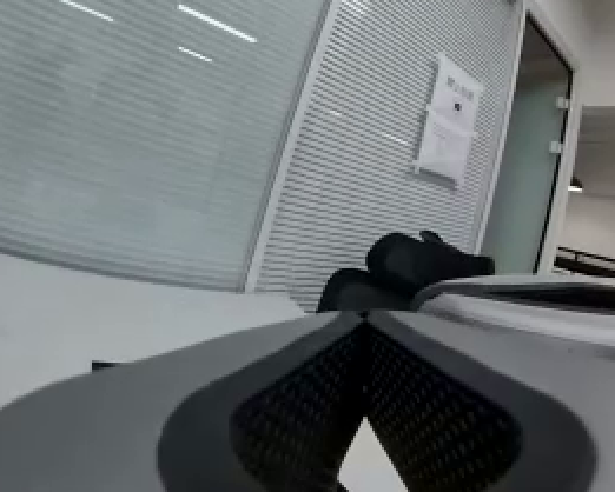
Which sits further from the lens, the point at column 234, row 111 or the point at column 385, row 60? The point at column 385, row 60.
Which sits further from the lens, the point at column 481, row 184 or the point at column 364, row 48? The point at column 481, row 184.
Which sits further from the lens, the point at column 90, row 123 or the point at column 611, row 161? The point at column 611, row 161.
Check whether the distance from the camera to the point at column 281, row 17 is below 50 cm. No.
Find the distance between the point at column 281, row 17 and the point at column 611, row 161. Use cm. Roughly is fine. 584 cm.
